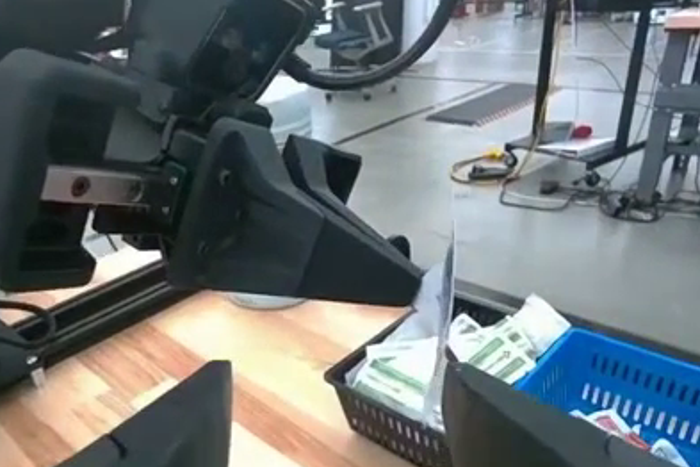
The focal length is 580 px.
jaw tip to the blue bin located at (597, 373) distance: 375 millimeters
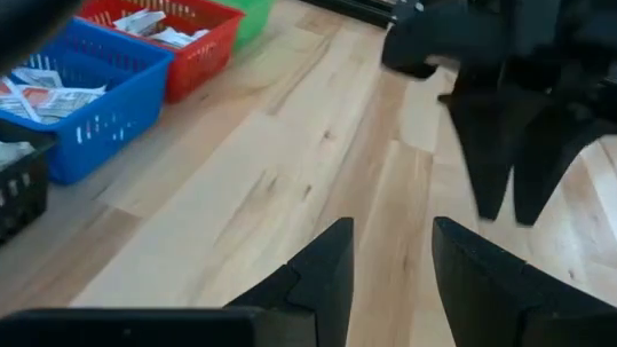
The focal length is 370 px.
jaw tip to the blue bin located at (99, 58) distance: 299 millimeters
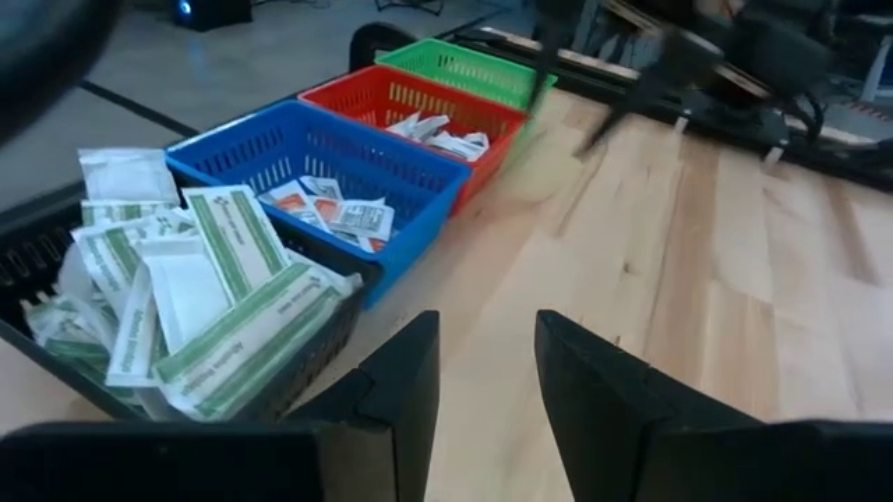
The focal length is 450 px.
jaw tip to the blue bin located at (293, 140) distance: 282 millimeters
